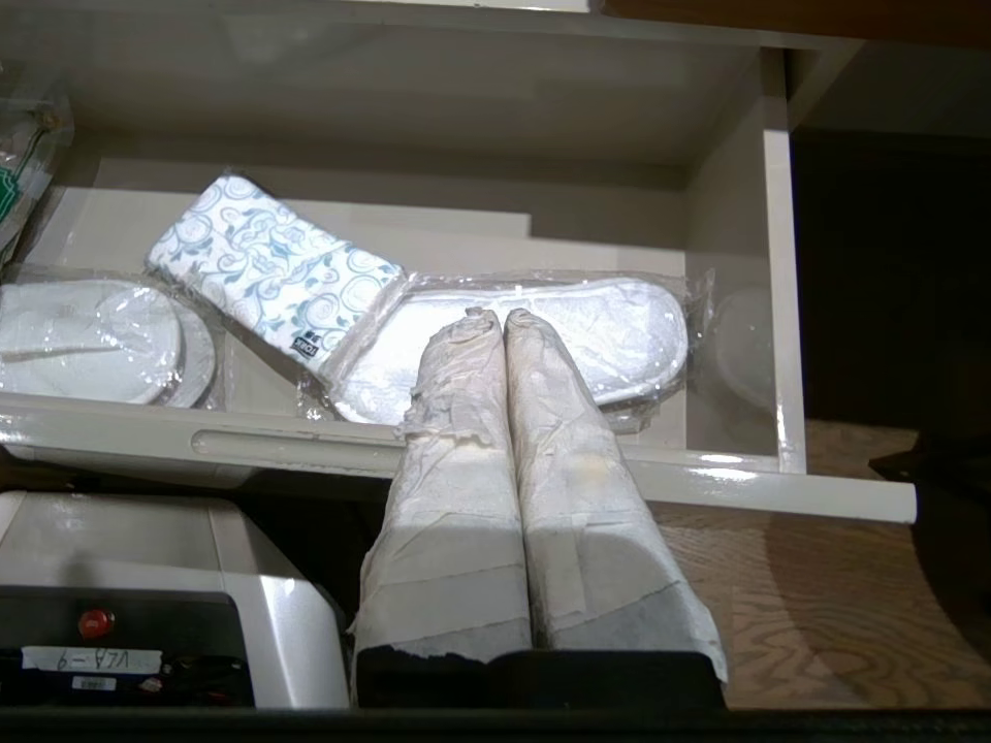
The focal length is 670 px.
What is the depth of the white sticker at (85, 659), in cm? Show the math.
Actual span ≈ 12.7 cm
Endpoints: (22, 657), (160, 663)
Span in the image = sqrt((160 - 22)^2 + (663 - 657)^2) = 138 px
Depth = focal length * actual span / span in the image = 670 * 12.7 / 138 = 61.7 cm
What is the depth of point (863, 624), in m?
0.852
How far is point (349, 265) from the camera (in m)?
0.488
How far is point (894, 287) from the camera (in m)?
0.963
